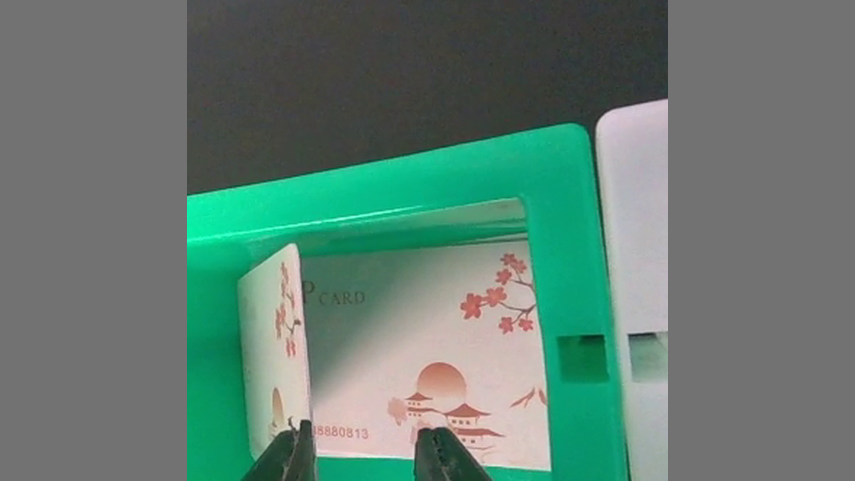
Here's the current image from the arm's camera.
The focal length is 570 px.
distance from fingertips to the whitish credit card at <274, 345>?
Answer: ~5.3 centimeters
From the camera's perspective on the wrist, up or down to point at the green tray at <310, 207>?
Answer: up
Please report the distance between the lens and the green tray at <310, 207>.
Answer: ~10.1 centimeters
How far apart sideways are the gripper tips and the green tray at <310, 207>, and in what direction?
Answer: 1.0 centimeters left
